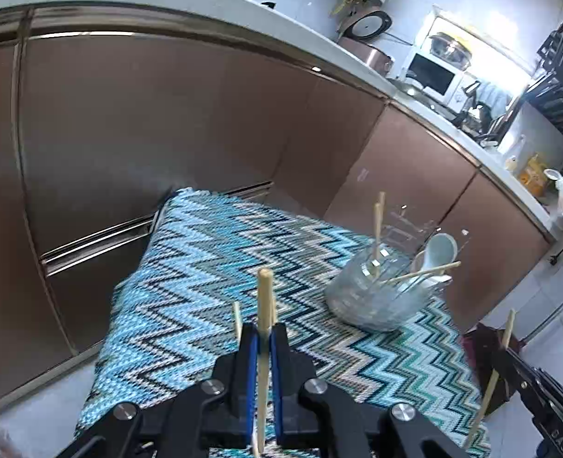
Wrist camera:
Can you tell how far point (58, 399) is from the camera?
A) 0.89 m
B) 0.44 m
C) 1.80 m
B
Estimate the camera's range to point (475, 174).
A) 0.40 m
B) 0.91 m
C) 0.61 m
B
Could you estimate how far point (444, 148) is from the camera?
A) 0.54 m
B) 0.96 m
B
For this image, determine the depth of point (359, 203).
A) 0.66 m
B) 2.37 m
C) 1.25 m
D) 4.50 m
C
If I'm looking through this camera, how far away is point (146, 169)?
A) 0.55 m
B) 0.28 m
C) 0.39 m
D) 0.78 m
C
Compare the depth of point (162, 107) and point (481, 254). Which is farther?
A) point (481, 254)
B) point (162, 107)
A
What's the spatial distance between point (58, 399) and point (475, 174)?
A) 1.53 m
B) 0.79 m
A
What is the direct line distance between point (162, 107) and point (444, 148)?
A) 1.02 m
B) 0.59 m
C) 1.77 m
A
